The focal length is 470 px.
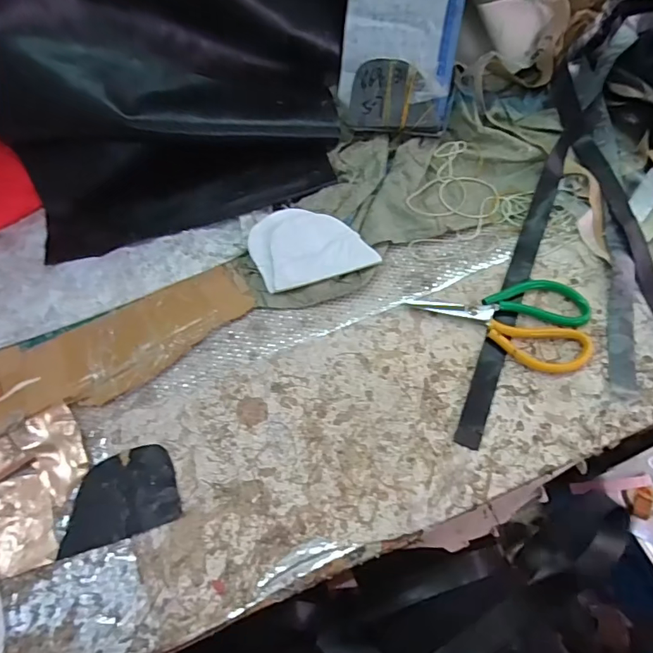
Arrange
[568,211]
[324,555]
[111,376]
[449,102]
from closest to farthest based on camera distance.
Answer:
[324,555] < [111,376] < [568,211] < [449,102]

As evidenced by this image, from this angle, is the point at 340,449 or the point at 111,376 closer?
the point at 340,449

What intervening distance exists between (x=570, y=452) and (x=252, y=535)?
30.5cm

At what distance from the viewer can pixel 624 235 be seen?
1.769 ft

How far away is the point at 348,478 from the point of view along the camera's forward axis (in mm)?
445

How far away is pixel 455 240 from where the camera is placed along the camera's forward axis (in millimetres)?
568

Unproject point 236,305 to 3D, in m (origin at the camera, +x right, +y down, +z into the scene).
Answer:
(-0.103, -0.024, 0.541)

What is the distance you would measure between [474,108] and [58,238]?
0.56m

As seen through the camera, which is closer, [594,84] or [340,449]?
[340,449]

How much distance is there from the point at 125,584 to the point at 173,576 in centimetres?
4.2

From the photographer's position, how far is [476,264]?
21.77 inches

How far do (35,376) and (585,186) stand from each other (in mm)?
667

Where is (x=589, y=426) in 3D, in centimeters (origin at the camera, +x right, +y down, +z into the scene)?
(25.2, 9.6, 45.2)

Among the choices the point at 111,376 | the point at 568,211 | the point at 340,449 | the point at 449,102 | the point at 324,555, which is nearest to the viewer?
the point at 324,555

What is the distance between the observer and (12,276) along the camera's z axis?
553mm

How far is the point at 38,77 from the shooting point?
49.4 cm

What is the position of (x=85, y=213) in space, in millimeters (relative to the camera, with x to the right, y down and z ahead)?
(-301, -141, 589)

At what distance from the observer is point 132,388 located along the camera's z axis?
0.50 m

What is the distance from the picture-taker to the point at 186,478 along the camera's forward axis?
453mm

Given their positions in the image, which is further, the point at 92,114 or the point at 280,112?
the point at 280,112

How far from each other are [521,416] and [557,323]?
0.392 ft

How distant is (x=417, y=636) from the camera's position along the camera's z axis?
1.487 feet

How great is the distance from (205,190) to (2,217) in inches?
10.09
